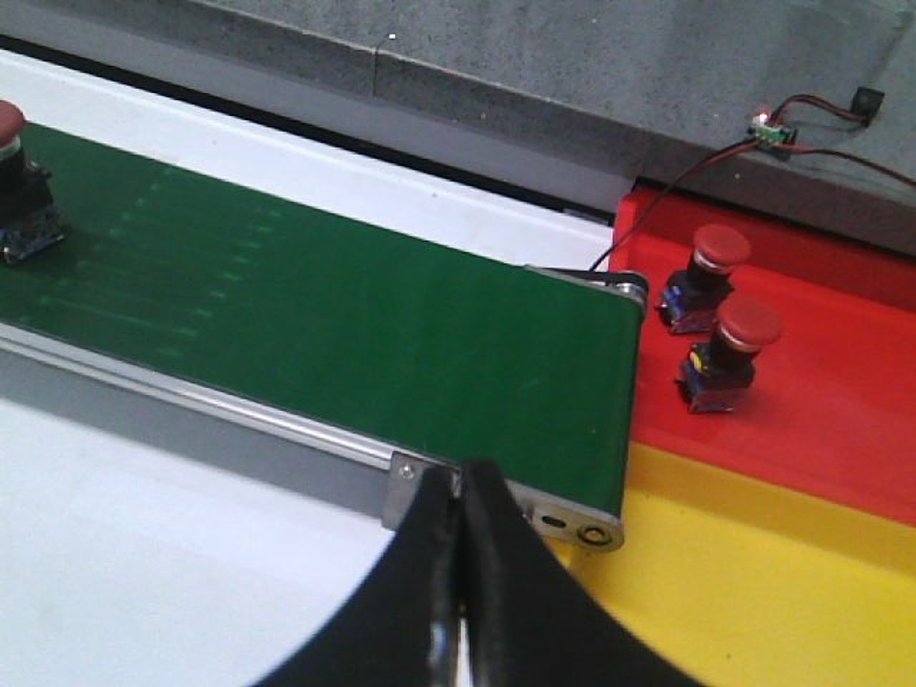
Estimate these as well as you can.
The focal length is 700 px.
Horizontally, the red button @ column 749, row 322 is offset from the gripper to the right.
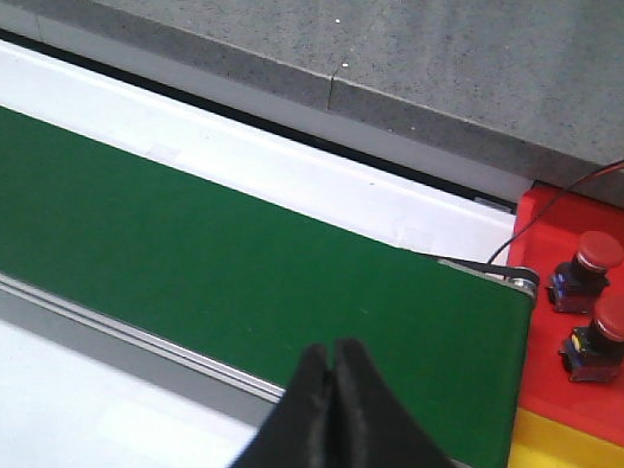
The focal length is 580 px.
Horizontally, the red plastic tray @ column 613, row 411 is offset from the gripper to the right.
